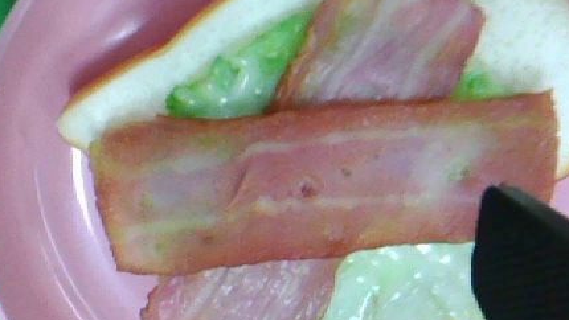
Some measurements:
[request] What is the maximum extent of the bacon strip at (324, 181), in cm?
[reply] Around 12.5 cm long.
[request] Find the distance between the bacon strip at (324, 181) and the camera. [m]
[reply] That's 0.179 m.
